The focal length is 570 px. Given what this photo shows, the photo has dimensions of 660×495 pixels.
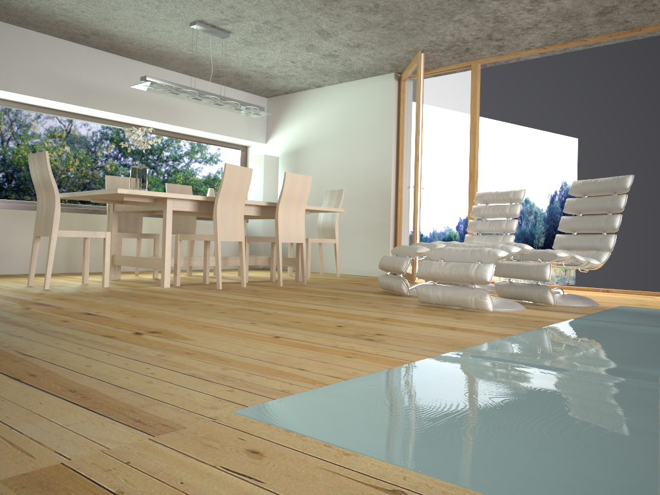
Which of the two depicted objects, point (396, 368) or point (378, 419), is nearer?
point (378, 419)

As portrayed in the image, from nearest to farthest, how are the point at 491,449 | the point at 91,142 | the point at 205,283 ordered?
the point at 491,449, the point at 205,283, the point at 91,142

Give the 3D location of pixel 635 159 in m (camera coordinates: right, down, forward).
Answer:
(2.81, -0.65, 5.26)

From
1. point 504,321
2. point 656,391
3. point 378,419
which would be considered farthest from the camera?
point 504,321

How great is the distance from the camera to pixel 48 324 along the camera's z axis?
8.45 feet

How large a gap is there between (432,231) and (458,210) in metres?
1.92

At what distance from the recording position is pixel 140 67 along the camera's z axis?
6683 millimetres

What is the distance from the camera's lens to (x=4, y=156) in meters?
5.96

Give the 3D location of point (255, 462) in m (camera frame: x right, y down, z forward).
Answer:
(-0.14, 0.43, 1.05)

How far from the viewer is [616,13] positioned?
16.2ft

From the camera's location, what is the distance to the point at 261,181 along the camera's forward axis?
7647 mm

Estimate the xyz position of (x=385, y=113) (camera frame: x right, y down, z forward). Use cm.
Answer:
(67, -141, 689)

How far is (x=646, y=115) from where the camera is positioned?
5.21 metres

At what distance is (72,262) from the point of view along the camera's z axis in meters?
6.09

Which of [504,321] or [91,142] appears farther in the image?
[91,142]

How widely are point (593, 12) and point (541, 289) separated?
262 centimetres

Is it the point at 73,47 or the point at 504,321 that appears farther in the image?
the point at 73,47

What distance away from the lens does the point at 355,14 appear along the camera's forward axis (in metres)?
5.12

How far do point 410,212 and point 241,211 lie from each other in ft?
6.87

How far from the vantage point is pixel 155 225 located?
22.5 ft

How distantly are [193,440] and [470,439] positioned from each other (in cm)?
57

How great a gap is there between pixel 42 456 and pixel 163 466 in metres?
0.23

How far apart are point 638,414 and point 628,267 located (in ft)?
14.2
